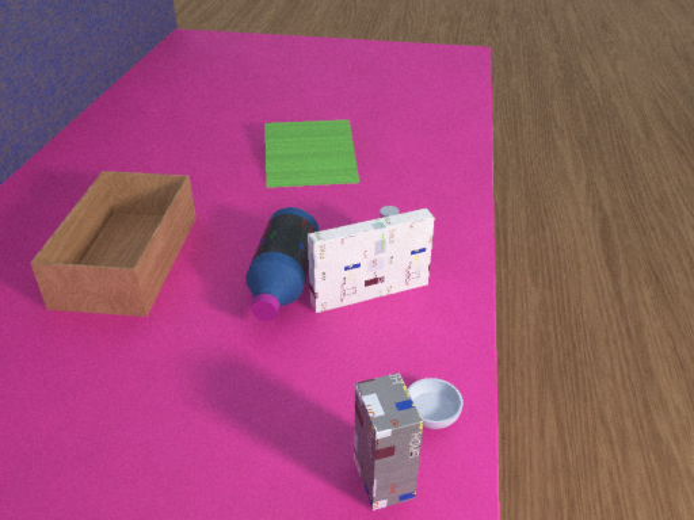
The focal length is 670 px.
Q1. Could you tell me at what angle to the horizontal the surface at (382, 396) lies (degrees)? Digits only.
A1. 0

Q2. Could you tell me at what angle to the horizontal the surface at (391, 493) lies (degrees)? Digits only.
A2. 90

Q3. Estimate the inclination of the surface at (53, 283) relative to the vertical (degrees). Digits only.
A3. 0

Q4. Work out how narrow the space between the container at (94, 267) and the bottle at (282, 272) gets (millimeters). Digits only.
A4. 115

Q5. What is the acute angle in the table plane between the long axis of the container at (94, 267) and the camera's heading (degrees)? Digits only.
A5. 6

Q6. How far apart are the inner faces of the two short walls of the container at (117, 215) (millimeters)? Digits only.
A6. 206

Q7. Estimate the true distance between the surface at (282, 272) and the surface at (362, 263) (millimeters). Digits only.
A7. 94

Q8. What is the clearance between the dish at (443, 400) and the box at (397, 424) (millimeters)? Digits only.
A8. 33

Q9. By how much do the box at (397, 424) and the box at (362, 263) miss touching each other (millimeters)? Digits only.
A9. 211

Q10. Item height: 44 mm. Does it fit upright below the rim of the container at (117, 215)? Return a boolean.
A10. true

